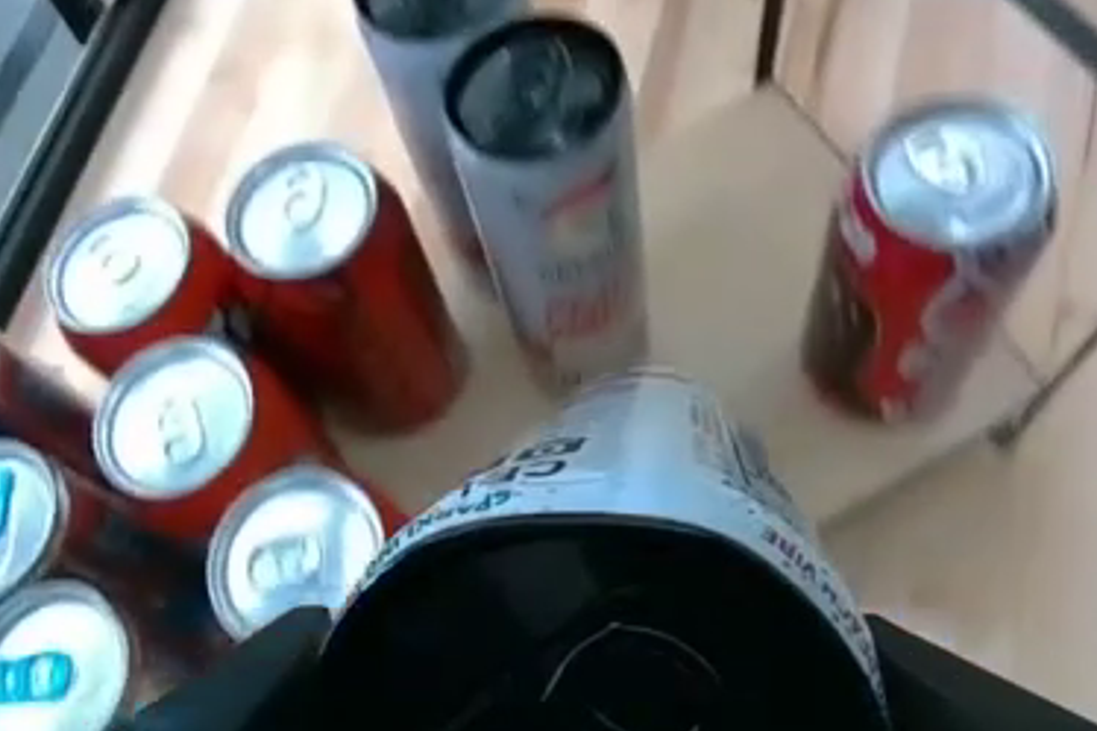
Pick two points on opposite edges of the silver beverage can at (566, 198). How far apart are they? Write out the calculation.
Real span ≈ 5.2 cm
Edge pixels: (477, 217), (638, 184)
Span in the image = √((638 − 477)² + (217 − 184)²) = 164 px
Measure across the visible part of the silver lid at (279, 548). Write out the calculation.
Real span ≈ 5.3 cm
Edge pixels: (208, 570), (379, 518)
Span in the image = √((379 − 208)² + (570 − 518)²) = 179 px
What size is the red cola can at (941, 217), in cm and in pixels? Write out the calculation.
Real span ≈ 12.1 cm
Edge pixels: (833, 402), (1008, 106)
Span in the image = √((1008 − 833)² + (402 − 106)²) = 344 px
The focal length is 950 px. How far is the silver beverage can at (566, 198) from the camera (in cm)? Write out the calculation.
Distance from the camera = focal length × real span ÷ span in the image = 950 × 5.2 ÷ 164 = 30.1 cm
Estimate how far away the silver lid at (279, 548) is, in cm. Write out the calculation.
Distance from the camera = focal length × real span ÷ span in the image = 950 × 5.3 ÷ 179 = 28.1 cm
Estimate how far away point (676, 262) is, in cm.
42.8
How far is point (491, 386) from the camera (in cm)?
42.2
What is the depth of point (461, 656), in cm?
8.8
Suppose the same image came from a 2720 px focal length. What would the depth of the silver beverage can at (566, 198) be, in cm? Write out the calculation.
Distance from the camera = focal length × real span ÷ span in the image = 2720 × 5.2 ÷ 164 = 86.2 cm
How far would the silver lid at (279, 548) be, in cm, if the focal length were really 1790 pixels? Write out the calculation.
Distance from the camera = focal length × real span ÷ span in the image = 1790 × 5.3 ÷ 179 = 53.0 cm
